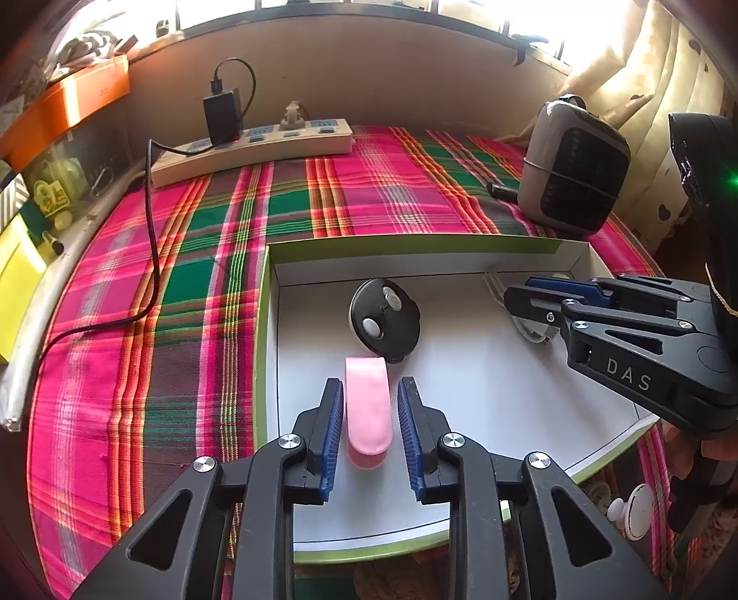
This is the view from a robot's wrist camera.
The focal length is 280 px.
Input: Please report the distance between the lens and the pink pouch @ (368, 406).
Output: About 108 mm
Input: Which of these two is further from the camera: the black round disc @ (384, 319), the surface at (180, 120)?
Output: The surface at (180, 120)
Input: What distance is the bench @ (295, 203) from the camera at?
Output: About 226 mm
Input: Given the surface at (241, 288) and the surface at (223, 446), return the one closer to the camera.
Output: The surface at (223, 446)
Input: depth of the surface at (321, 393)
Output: About 133 mm
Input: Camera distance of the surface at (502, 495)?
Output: About 63 mm
